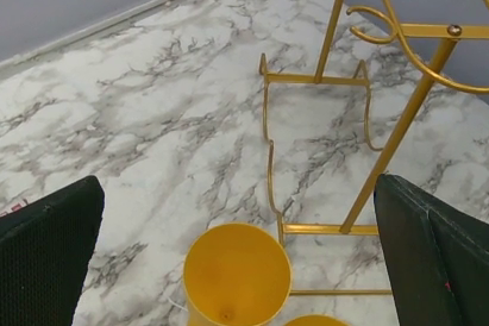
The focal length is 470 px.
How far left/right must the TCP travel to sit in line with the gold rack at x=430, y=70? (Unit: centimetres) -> 11.0 centimetres right
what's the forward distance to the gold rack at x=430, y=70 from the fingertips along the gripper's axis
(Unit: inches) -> 4.9 inches
